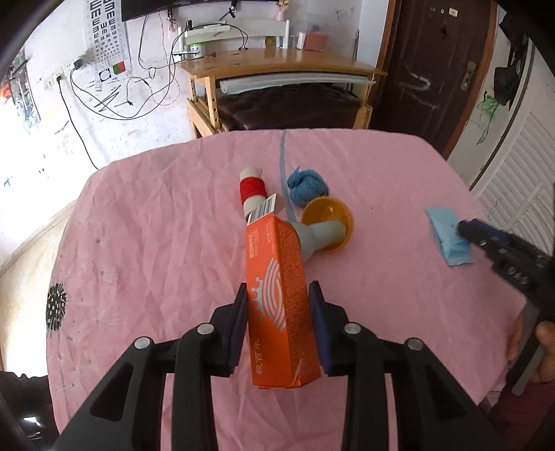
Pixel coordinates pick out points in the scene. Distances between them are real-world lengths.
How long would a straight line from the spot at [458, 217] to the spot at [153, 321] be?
About 345 mm.
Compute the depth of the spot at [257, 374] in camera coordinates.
I'd say 87 mm.
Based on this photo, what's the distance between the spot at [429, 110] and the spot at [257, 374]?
About 1906 mm.
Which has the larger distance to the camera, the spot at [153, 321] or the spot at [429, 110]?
the spot at [429, 110]
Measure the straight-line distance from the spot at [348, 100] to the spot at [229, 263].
Best guess: 1348 mm.
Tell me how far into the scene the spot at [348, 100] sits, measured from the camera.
It's about 1081 mm away.
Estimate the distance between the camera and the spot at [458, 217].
The camera is 204 mm from the spot at [458, 217].
